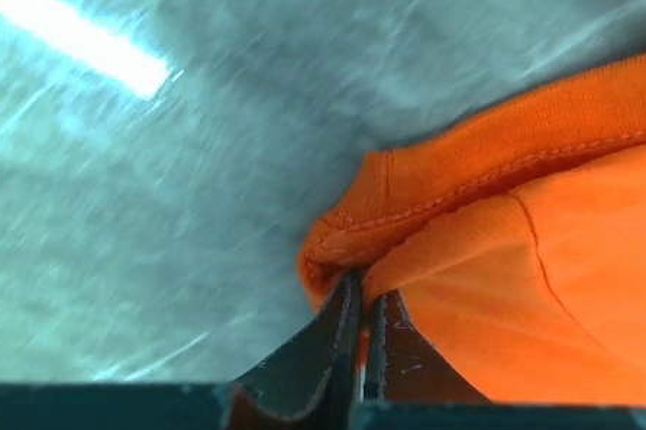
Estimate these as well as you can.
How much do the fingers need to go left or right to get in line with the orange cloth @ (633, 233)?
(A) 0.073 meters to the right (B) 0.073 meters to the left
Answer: (A) 0.073 meters to the right
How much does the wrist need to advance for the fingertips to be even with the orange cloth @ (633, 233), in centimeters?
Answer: 1.9 centimeters
